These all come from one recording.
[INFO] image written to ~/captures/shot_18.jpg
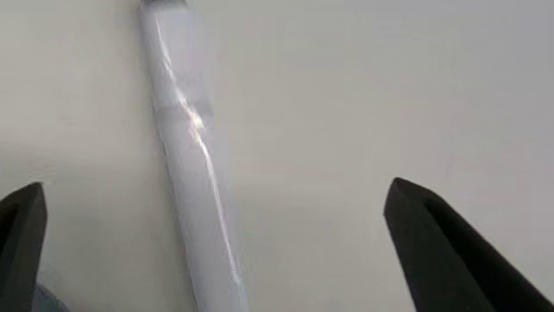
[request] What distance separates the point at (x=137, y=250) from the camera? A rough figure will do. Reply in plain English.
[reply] Around 18 centimeters.
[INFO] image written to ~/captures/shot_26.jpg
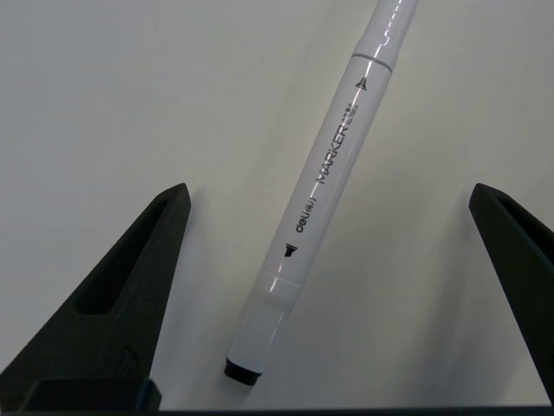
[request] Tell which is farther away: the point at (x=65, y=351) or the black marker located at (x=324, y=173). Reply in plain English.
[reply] The black marker located at (x=324, y=173), it's more distant.
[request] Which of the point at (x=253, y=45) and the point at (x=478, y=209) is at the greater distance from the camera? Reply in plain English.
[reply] It's the point at (x=253, y=45).
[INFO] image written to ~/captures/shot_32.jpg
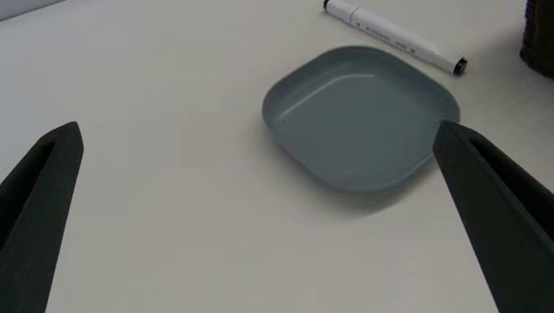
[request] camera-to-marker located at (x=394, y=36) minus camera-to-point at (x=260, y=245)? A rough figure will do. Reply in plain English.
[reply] The marker located at (x=394, y=36) is farther by 11 centimeters.
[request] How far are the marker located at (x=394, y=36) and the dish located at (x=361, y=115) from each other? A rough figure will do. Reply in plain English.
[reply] Roughly 10 centimeters.
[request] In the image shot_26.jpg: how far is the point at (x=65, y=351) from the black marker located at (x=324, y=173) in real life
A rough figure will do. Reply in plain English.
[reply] Around 9 centimeters, point to point.
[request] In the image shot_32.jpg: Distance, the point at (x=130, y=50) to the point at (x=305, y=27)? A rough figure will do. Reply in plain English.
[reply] Straight line: 18 centimeters.
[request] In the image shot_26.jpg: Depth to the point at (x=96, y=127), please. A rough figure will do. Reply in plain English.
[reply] Its depth is about 15 centimeters.
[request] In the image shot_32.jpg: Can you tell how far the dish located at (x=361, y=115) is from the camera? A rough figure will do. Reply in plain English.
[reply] About 39 centimeters from the camera.
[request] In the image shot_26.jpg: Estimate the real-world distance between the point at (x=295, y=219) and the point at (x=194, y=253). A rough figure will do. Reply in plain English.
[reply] Best guess: 4 centimeters.
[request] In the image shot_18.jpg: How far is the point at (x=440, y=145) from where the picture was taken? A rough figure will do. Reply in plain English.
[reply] About 22 centimeters.
